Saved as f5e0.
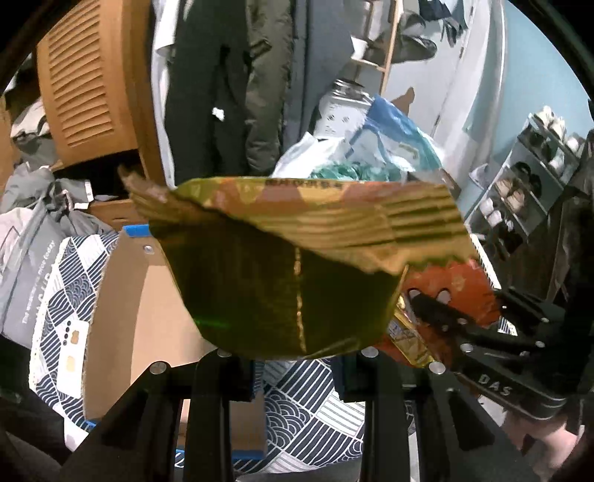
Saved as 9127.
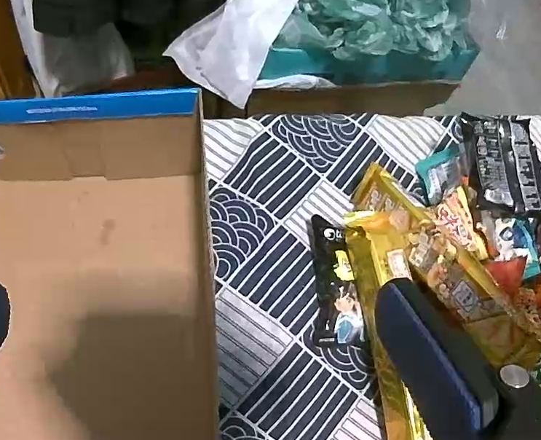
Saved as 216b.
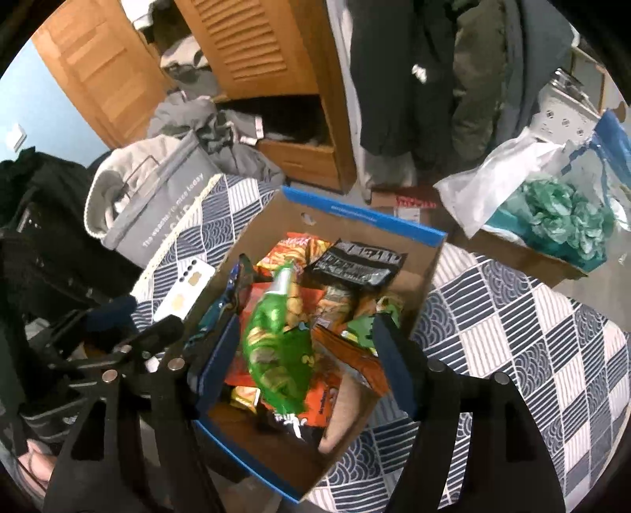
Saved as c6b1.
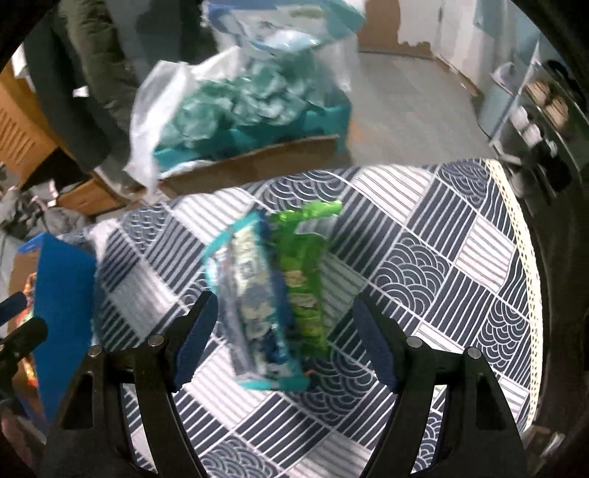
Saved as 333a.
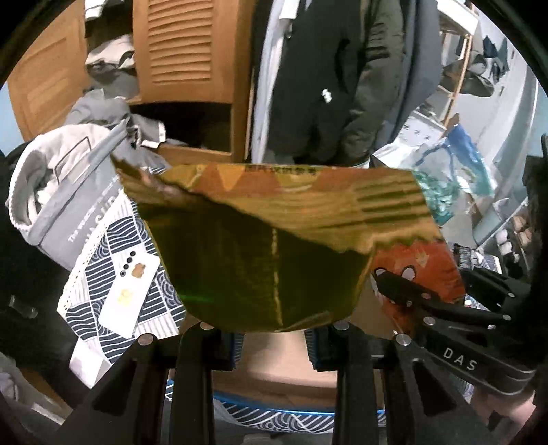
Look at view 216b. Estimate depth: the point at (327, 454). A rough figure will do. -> Roughly 23 cm from the viewpoint.
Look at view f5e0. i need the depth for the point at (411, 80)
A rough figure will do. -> 111 cm, roughly.
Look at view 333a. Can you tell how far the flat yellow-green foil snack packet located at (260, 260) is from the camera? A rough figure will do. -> The flat yellow-green foil snack packet located at (260, 260) sits about 5 cm away.
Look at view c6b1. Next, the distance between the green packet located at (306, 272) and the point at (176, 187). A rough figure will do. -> It's about 35 cm.
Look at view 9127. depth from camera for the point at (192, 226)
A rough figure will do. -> I'd estimate 38 cm.
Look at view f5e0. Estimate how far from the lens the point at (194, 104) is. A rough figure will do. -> 41 cm, roughly.
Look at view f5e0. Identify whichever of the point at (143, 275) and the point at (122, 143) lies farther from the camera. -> The point at (122, 143) is the more distant one.
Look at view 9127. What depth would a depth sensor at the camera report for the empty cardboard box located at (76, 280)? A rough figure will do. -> About 35 cm.
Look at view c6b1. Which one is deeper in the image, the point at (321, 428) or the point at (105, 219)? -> My answer is the point at (105, 219).
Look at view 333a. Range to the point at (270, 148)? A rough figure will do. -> The point at (270, 148) sits about 56 cm away.
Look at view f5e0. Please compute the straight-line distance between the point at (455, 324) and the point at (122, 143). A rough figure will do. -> Straight line: 81 cm.
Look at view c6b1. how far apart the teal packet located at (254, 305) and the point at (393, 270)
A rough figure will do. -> Roughly 14 cm.
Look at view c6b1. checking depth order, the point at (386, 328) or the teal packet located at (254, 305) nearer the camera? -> The point at (386, 328), I think.
